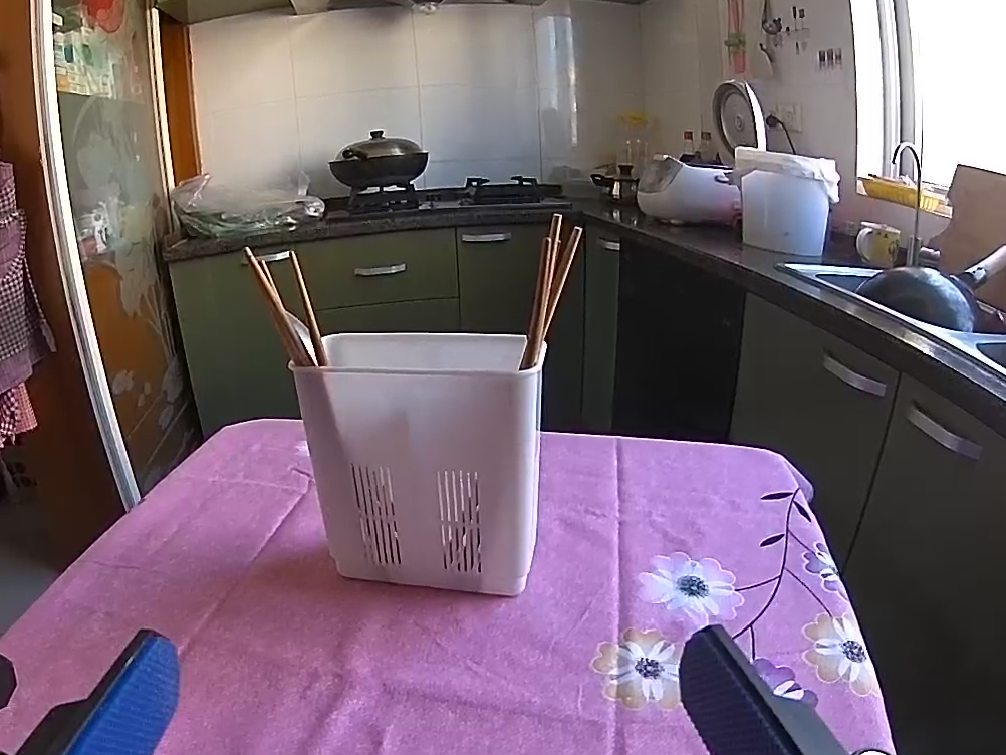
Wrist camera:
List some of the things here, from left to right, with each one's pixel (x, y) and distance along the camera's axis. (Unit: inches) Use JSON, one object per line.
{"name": "black frying pan", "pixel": [356, 172], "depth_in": 69.6}
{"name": "black wok with lid", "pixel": [380, 161], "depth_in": 68.1}
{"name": "white plastic bucket", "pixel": [424, 447], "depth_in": 13.8}
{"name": "white plastic bucket", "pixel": [787, 199], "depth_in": 40.4}

